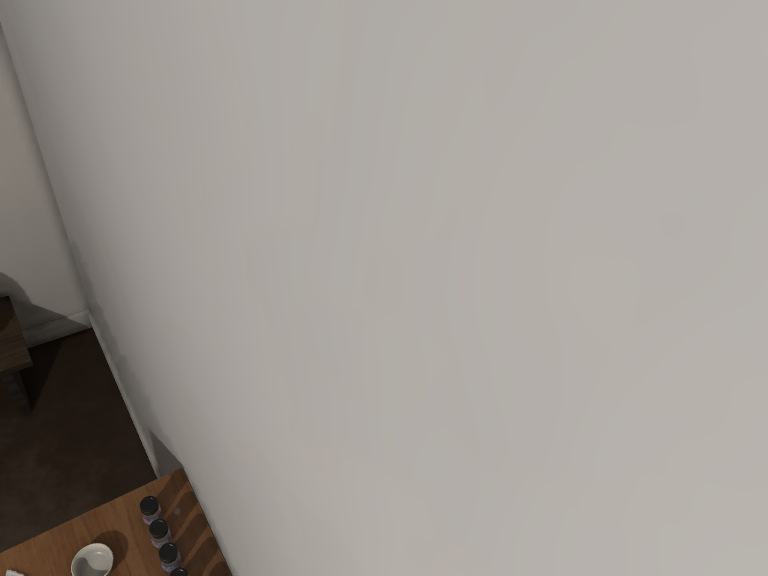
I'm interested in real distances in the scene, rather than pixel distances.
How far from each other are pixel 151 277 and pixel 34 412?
165.9cm

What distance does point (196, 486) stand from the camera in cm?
117.6

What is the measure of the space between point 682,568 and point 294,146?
9.00 inches

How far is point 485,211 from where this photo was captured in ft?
0.611

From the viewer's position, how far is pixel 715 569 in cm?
15.6

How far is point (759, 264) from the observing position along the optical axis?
121 mm

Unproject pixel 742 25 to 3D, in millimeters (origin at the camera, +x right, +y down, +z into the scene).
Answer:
(66, -48, 110)

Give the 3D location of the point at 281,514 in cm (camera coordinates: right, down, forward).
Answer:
(-10.2, 22.5, 59.0)

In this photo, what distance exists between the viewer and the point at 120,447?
206.3 cm

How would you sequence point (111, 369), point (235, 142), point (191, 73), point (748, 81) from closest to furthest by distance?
1. point (748, 81)
2. point (235, 142)
3. point (191, 73)
4. point (111, 369)

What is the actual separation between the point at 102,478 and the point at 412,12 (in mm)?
2159

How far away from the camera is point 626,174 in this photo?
0.459 feet

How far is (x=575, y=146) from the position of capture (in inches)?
5.89

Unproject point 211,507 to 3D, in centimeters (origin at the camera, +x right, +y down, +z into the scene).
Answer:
(-31.3, 39.8, 107.7)

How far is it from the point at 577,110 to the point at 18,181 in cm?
200.5

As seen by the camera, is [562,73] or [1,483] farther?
[1,483]

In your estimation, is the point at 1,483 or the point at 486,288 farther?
the point at 1,483

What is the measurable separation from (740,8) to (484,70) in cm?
7.0

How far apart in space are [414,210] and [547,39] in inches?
3.34

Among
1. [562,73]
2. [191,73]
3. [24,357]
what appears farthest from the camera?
[24,357]

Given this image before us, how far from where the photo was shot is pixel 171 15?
14.77 inches

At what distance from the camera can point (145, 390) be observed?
143.5 cm

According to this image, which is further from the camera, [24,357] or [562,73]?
[24,357]
